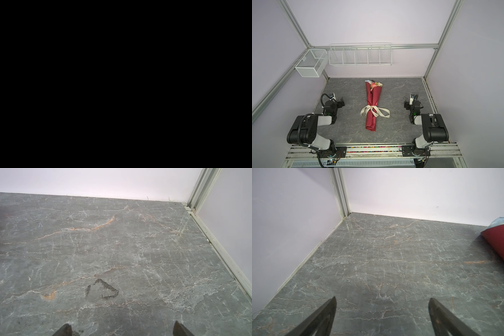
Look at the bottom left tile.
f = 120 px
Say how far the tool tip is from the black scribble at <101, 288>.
Measured from the fingertips, the black scribble at <101, 288> is 4 in away.
